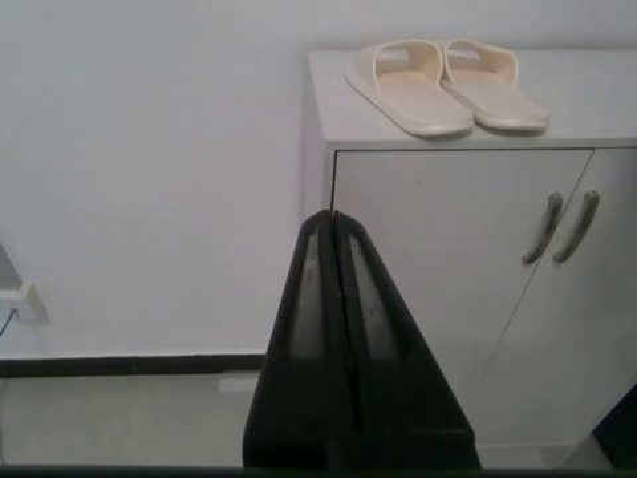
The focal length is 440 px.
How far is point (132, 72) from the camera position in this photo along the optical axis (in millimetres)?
523

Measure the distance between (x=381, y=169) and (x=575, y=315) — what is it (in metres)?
0.317

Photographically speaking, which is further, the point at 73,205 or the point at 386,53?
the point at 73,205

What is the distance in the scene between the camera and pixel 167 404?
830 mm

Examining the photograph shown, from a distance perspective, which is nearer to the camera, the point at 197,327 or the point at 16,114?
the point at 16,114

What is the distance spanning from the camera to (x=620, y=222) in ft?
1.405

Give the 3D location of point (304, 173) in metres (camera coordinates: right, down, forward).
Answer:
(-0.021, -0.093, 0.623)

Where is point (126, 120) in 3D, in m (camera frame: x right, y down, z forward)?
(-0.250, -0.155, 0.555)

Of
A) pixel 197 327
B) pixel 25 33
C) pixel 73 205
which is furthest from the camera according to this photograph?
pixel 197 327

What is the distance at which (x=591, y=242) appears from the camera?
43.7cm

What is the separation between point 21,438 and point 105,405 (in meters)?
0.150

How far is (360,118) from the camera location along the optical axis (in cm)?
36.8

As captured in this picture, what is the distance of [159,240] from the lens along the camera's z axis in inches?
26.50

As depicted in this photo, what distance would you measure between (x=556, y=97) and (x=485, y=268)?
0.180 m

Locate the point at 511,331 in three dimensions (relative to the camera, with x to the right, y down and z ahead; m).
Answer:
(0.223, 0.107, 0.513)

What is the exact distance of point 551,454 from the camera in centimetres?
79.4

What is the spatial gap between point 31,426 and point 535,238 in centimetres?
89.8

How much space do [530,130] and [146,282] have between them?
60.8cm

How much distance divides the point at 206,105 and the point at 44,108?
0.205 meters

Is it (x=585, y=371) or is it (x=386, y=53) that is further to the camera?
(x=585, y=371)

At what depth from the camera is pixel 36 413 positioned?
0.795 m

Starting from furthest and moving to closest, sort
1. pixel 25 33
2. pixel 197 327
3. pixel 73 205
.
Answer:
pixel 197 327, pixel 73 205, pixel 25 33

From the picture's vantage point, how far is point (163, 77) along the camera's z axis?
530 mm
